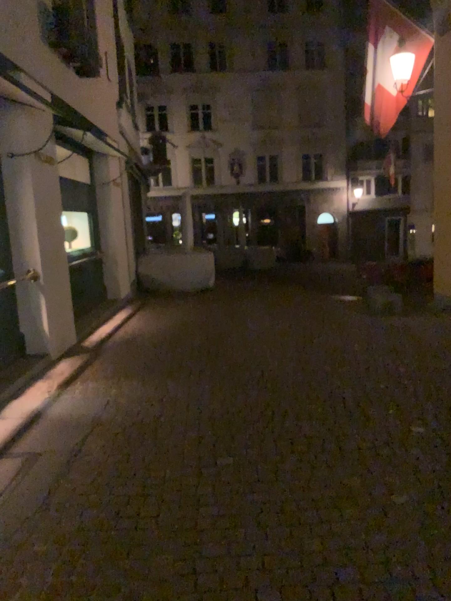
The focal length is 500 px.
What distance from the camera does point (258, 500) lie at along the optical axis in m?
2.72

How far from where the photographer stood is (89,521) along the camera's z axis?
255 centimetres

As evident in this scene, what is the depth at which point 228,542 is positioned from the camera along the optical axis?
238 cm

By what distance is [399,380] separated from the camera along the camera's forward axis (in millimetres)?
4562

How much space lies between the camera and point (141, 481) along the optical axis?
2.94 metres

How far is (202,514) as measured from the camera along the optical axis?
261 cm

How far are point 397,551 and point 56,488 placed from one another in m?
1.82

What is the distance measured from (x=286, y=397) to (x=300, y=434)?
0.76 meters

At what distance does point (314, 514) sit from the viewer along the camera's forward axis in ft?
8.42

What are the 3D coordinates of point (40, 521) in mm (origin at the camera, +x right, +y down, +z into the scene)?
(-928, 1143, 2537)

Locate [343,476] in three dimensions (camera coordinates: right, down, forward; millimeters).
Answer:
(687, 1059, 2924)

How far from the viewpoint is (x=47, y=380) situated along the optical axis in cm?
482

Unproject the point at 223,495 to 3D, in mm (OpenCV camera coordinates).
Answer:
(-7, 1113, 2785)

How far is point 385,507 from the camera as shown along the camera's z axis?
260cm

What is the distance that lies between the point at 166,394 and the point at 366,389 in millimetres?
1738

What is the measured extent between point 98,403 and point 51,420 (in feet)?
1.47
